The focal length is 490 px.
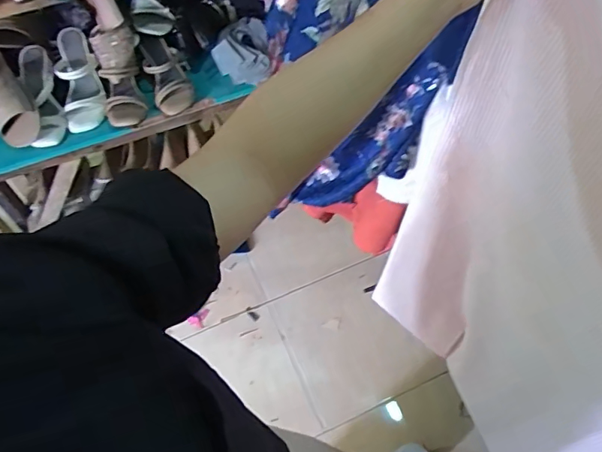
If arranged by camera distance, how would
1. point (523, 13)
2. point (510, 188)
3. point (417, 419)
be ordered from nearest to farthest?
point (523, 13)
point (510, 188)
point (417, 419)

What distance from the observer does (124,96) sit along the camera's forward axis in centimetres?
106.5

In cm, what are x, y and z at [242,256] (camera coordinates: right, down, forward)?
(-19.1, 10.0, 160.4)

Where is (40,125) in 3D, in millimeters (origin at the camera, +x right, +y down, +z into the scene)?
(-571, -220, 1071)

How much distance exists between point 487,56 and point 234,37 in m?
0.697

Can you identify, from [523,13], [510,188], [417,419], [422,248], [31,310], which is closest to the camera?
[31,310]

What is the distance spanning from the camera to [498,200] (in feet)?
2.211

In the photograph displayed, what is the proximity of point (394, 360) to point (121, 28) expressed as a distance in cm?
109.6

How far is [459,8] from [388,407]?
3.738ft

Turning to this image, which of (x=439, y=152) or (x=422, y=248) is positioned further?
(x=422, y=248)

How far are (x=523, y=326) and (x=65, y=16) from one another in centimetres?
112.1

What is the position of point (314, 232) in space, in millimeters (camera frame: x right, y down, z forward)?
(44, 21, 1643)

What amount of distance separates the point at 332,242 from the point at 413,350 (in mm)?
429

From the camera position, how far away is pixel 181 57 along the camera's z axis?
1.144 m

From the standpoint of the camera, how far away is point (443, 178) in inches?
27.59

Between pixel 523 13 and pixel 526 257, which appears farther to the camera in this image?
pixel 526 257

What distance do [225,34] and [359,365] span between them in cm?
94.2

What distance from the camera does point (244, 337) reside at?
1443 millimetres

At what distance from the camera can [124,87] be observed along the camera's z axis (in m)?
1.075

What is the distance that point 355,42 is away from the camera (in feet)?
1.246

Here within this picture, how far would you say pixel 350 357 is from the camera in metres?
1.400

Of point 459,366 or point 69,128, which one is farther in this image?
point 69,128

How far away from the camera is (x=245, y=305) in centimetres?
149.9
